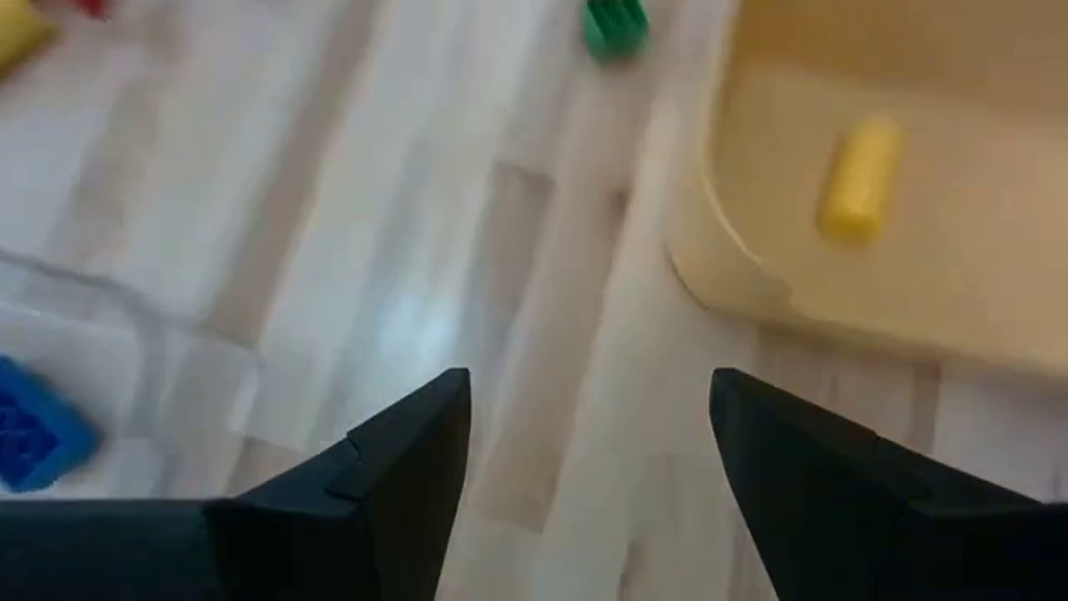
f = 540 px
**In a left-right mirrored copy of the photo, which side of the yellow cylinder located at (873, 144) is the blue block located at (50, 439) on, left or right?
a) left b) right**
b

**Which side of the frame, right or left, would you cut away to lose the yellow cylinder located at (873, 144) while keeping the blue block located at (50, 439)?
a) right b) left**
a

